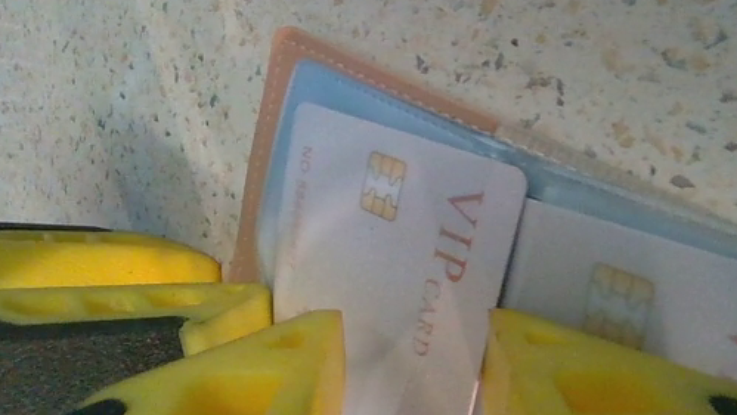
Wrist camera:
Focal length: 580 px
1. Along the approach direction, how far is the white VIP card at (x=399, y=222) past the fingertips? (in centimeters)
1.6 centimeters.
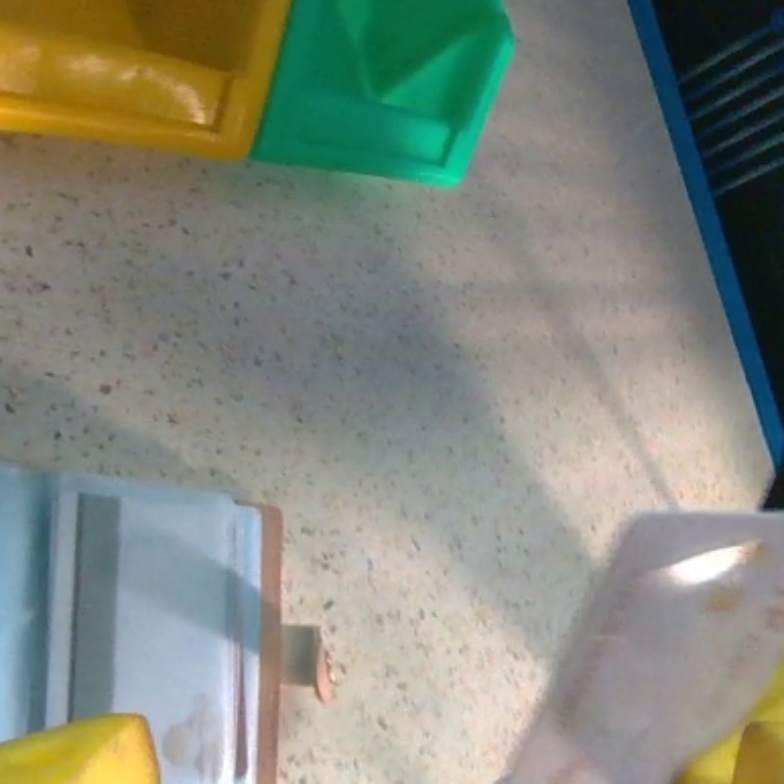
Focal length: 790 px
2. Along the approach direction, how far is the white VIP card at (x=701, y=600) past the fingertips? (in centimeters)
2.0 centimeters.
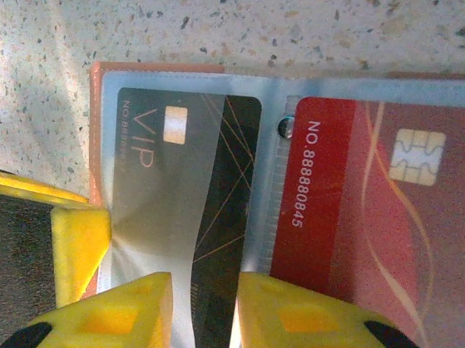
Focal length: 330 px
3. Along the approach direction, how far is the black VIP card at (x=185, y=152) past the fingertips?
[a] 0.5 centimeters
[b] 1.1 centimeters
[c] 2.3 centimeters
c
